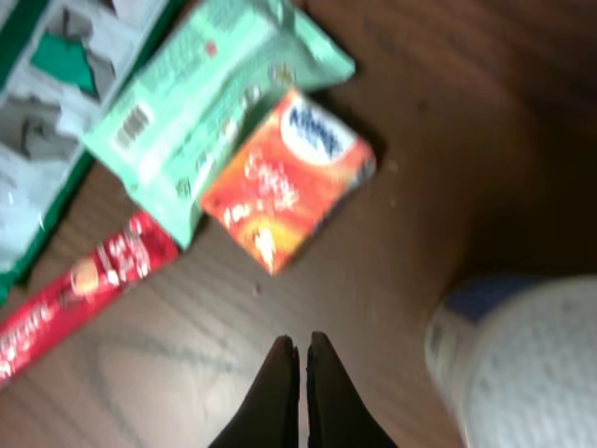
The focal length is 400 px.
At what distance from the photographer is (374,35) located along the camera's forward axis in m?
0.21

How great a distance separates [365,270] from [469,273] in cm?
5.1

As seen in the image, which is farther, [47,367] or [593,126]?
[47,367]

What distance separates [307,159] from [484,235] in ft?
0.32

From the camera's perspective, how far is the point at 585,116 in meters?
0.20

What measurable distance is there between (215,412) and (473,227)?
0.16m

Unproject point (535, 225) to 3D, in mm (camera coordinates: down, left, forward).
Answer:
(1, -116, 198)

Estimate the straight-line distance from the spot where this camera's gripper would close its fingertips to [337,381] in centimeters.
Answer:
2.7

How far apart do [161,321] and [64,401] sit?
0.241 feet

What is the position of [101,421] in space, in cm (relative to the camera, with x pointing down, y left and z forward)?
(10.9, 10.9, 22.1)

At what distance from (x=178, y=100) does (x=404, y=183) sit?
12.2cm

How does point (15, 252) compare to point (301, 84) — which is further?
point (15, 252)

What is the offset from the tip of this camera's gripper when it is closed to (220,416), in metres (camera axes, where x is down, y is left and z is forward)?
(0.067, 0.040, 0.117)

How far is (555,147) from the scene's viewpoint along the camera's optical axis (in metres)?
0.20

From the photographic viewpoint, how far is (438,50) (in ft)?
0.69

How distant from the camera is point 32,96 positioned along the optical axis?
22.6 centimetres

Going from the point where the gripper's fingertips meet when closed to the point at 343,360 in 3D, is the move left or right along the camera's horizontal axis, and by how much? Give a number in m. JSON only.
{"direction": "right", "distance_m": 0.024}

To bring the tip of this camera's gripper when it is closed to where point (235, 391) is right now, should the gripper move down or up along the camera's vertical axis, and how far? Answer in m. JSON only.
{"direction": "down", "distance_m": 0.054}

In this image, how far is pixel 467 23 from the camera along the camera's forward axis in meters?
0.21

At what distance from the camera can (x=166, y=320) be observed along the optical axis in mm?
220

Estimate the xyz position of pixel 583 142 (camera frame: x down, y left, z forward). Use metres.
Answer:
(-0.040, -0.140, 0.197)

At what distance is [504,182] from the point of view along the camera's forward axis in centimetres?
20.1

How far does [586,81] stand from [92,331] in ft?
0.95

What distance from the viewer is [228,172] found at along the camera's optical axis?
0.19m

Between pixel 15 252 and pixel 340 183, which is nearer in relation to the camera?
pixel 340 183
